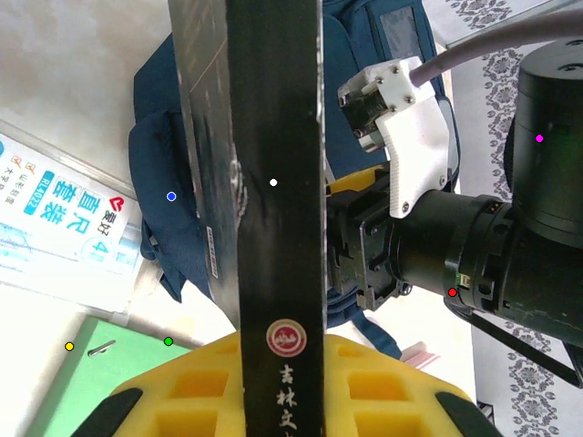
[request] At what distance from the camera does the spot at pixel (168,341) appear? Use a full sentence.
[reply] The camera sees the spot at pixel (168,341) at a depth of 26 cm.
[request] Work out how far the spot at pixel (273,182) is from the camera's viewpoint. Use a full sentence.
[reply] The camera sees the spot at pixel (273,182) at a depth of 5 cm.
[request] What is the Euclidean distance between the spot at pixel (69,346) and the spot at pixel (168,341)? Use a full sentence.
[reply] The distance from the spot at pixel (69,346) to the spot at pixel (168,341) is 7 cm.
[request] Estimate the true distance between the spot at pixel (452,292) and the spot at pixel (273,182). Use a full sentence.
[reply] The vector from the spot at pixel (452,292) to the spot at pixel (273,182) has a length of 16 cm.
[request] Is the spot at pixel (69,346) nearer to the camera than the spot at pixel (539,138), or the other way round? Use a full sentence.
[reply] Of the spot at pixel (539,138) and the spot at pixel (69,346), nearest the camera position is the spot at pixel (539,138).
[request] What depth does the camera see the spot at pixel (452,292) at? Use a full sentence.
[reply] From where the picture was taken, the spot at pixel (452,292) is about 18 cm away.
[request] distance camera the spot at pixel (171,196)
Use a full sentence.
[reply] The spot at pixel (171,196) appears at a camera distance of 24 cm.
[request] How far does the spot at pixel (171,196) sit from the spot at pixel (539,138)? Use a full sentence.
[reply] The actual distance between the spot at pixel (539,138) and the spot at pixel (171,196) is close to 20 cm.
